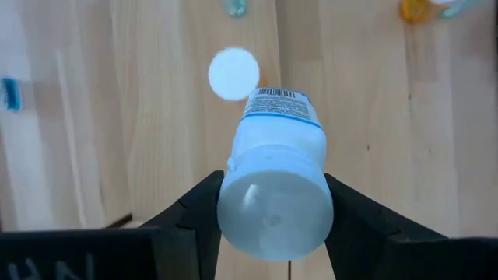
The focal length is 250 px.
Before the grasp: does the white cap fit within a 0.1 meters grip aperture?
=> yep
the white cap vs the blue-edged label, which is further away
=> white cap
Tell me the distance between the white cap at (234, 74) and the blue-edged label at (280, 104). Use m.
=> 0.112
